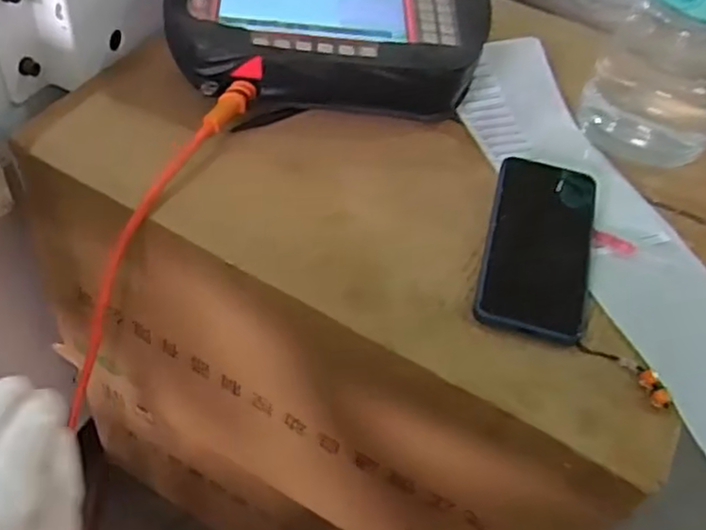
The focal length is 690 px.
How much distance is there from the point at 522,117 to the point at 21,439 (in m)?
0.534

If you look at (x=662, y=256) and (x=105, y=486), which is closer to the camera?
(x=662, y=256)

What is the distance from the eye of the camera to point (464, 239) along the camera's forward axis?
53.5 cm

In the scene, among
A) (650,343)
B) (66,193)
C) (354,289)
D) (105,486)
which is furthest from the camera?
(105,486)

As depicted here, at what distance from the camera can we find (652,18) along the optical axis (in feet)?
2.053

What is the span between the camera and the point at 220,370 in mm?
593

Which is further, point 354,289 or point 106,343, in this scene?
point 106,343

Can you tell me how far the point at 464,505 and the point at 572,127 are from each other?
354 millimetres

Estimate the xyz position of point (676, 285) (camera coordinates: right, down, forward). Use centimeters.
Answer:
(26.2, 1.8, 58.3)

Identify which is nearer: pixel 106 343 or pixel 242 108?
pixel 242 108

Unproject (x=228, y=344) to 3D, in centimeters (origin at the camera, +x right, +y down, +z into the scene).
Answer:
(-10.4, 6.6, 56.7)

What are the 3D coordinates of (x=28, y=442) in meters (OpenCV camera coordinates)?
(-0.134, 0.073, 0.272)

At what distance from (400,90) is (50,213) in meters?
0.322

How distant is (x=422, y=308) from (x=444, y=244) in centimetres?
5.8

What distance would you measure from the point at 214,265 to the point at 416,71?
0.240 meters

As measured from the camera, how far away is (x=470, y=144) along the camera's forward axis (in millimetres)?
631

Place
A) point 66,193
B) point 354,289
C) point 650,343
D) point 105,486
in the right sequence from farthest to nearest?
point 105,486 → point 650,343 → point 66,193 → point 354,289

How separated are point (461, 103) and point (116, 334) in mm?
389

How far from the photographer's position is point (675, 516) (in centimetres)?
102.4

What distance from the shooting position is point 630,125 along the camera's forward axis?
764mm

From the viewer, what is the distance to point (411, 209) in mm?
546

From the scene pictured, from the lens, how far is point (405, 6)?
634mm

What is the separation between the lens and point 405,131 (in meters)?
0.614
